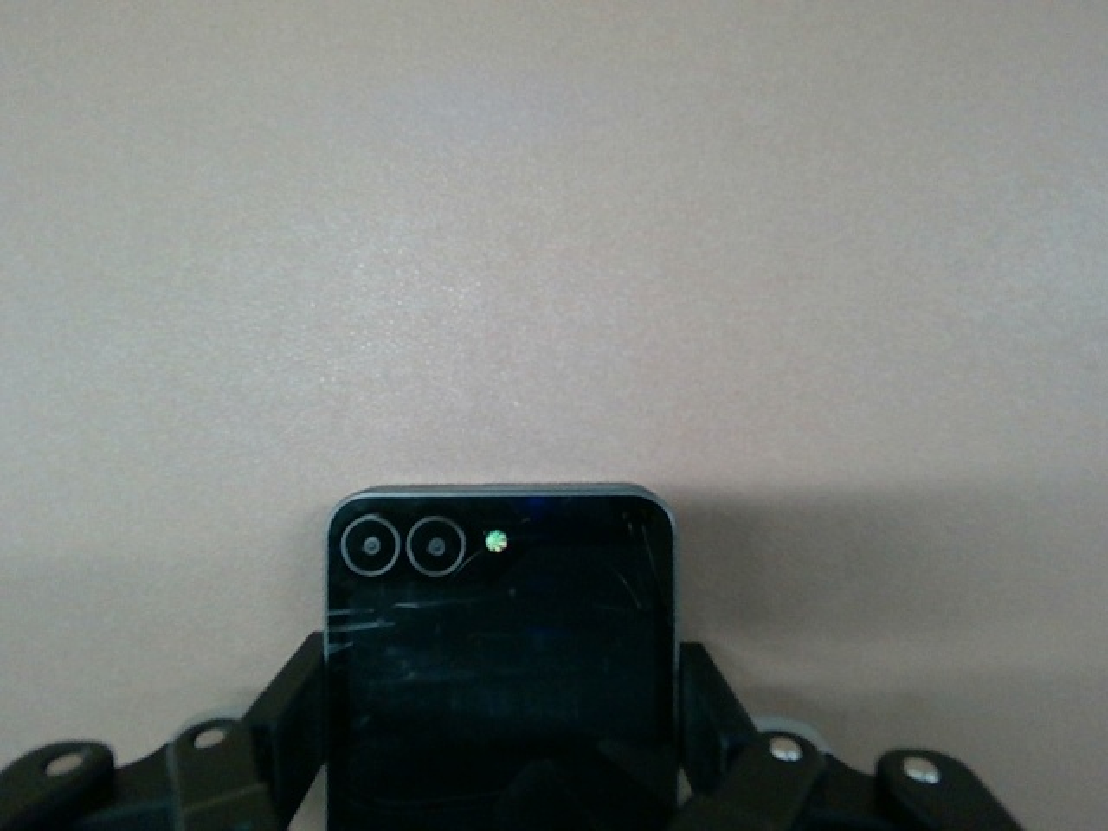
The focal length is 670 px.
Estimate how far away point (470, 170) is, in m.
0.152
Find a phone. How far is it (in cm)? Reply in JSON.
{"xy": [502, 622], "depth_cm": 13.7}
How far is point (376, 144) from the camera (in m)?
0.153
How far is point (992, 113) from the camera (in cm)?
14.8
